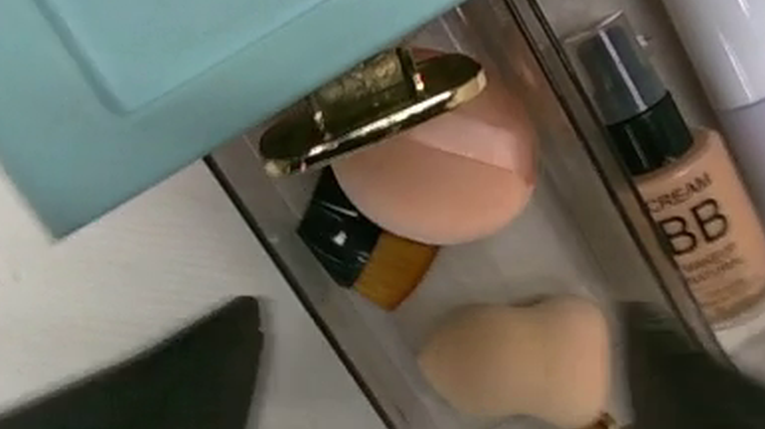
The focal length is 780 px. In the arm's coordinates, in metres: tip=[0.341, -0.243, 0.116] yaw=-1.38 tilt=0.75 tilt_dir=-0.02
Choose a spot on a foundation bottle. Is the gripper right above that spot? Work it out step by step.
Foundation bottle: pixel (700, 203)
Spot straight below the gripper: (399, 249)
Error right in the image: about 0.083 m
Error up in the image: about 0.013 m
Image right, in the arm's axes = (cos(yaw), sin(yaw)) = (cos(-1.38), sin(-1.38)) = (0.190, -0.982)
Image up, in the arm's axes = (-sin(yaw), cos(yaw)) = (0.982, 0.190)
Move = error right * image right + error up * image up = 0.083 * (0.190, -0.982) + 0.013 * (0.982, 0.190) = (0.029, -0.079) m
New position = tip + move = (0.341, -0.243) + (0.029, -0.079) = (0.370, -0.322) m
Distance to move = sqrt(0.029^2 + (-0.079)^2) = 0.084 m
Lined up (within 0.02 m)? 0.084 >= 0.02, so no
